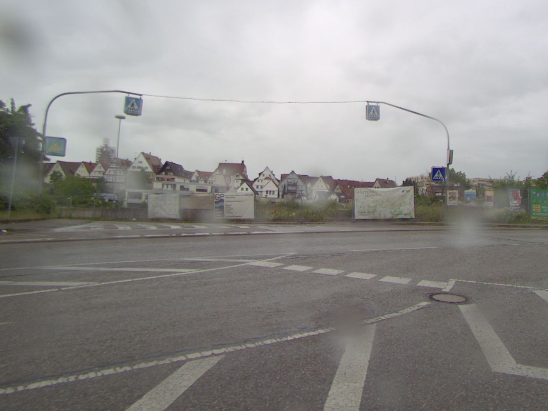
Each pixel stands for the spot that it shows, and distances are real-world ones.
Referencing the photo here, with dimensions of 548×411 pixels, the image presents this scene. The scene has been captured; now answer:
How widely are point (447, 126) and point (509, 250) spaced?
13.9 metres

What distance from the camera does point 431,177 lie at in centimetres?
2367

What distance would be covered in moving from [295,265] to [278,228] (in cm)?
658

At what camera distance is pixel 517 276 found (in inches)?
290

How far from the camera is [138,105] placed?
20329 mm

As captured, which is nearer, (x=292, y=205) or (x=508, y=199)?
(x=508, y=199)

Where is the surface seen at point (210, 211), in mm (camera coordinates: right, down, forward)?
(-4584, 384, 30872)

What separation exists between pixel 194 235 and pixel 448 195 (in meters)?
16.1

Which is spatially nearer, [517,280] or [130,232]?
[517,280]

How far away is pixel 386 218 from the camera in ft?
78.3

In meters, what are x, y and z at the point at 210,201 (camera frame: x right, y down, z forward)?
(-4.89, -0.29, 33.15)

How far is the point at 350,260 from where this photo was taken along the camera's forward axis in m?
8.87

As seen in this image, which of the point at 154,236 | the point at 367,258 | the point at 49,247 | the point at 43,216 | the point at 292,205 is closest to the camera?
the point at 367,258

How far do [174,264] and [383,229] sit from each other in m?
9.54

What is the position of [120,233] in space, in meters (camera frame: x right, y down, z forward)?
(-4.51, 0.80, 12.76)

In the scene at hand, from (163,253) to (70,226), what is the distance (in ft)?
25.6

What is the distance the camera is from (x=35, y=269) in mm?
7697

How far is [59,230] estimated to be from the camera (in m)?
14.0

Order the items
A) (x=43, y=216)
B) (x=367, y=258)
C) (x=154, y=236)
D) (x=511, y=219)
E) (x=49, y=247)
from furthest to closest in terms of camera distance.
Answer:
(x=511, y=219) > (x=43, y=216) > (x=154, y=236) > (x=49, y=247) > (x=367, y=258)

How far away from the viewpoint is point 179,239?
1175 cm

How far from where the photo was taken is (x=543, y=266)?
8.44 metres

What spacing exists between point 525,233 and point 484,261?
283 inches
